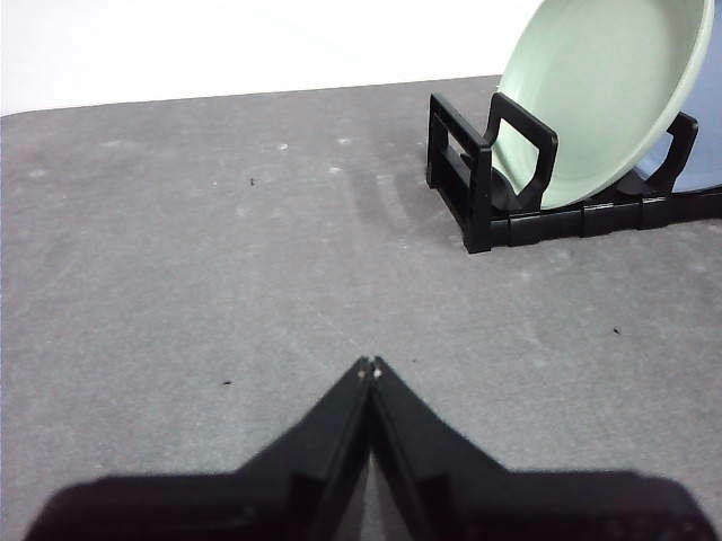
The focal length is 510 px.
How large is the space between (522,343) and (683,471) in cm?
9.4

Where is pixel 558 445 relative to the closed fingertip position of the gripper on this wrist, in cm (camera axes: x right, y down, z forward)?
(8.5, 5.2, 9.9)

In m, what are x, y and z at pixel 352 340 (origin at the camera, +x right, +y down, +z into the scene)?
(-0.010, 0.040, 0.291)

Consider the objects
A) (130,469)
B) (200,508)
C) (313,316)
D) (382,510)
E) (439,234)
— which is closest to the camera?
(200,508)

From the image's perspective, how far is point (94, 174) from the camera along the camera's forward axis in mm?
486

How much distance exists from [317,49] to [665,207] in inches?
18.85

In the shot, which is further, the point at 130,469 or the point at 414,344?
the point at 414,344

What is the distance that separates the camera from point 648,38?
1.099 ft

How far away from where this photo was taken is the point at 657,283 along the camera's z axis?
324 millimetres

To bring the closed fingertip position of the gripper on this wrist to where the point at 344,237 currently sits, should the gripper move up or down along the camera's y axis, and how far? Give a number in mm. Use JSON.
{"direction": "up", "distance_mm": 52}

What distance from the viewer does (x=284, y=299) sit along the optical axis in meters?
0.32

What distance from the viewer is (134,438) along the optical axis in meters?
0.24

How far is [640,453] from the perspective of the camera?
0.23 meters

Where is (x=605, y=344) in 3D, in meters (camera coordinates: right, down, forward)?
(0.129, 0.040, 0.282)

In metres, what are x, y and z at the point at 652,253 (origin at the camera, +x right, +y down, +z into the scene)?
(0.193, -0.012, 0.351)

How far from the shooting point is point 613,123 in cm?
34.8

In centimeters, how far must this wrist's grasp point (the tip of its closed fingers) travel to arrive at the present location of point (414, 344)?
15.8

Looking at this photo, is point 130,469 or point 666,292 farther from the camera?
point 666,292

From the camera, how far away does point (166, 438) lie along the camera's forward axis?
9.51 inches

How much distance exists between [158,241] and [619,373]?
1.045 ft

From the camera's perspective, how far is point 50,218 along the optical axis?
419 mm

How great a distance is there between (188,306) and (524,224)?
230 millimetres

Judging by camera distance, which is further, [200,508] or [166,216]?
[166,216]

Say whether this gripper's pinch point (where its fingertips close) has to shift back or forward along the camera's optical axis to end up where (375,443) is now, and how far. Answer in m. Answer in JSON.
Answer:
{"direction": "back", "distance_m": 0.022}

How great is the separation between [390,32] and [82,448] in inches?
23.99

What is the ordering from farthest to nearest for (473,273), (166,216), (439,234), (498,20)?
(498,20) > (166,216) > (439,234) > (473,273)

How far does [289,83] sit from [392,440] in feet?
2.21
